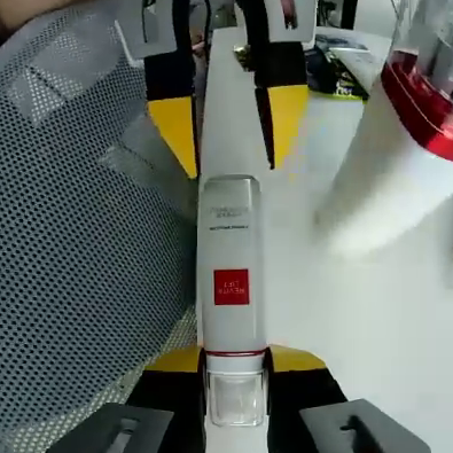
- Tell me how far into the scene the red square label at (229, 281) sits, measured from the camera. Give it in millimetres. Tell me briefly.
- It's about 106 mm away.
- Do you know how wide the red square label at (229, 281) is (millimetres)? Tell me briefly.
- Close to 15 mm.
